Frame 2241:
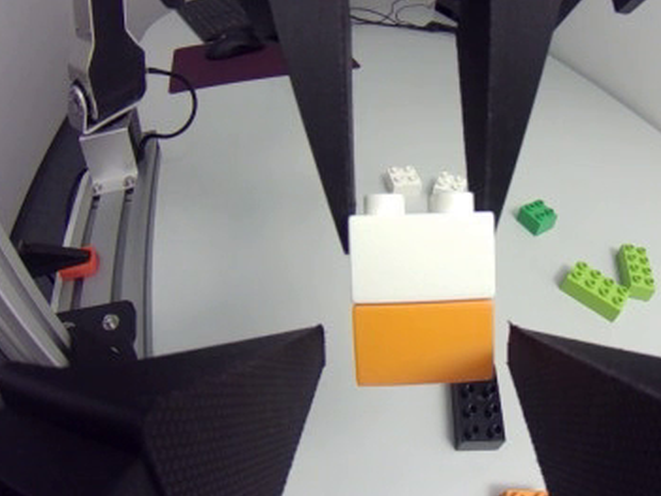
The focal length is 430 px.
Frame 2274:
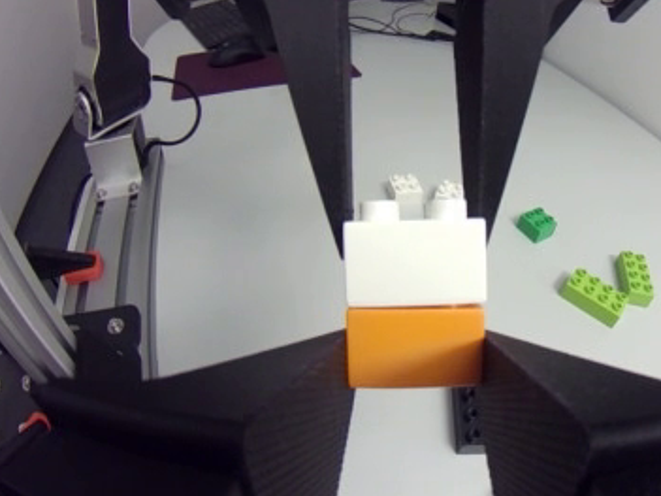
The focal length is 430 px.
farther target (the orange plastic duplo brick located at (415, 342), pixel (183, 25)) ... pixel (183, 25)
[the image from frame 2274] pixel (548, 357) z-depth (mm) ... 68
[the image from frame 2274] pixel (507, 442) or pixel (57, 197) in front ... pixel (507, 442)
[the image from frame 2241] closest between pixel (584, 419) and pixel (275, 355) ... pixel (584, 419)
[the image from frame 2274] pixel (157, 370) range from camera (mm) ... 313
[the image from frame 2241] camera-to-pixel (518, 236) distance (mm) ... 419
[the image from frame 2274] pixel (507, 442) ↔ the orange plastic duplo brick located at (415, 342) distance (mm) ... 32
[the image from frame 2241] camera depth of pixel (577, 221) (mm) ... 436
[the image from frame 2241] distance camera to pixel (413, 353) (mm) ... 92
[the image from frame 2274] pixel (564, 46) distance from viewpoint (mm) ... 854
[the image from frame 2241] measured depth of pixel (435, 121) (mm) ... 593
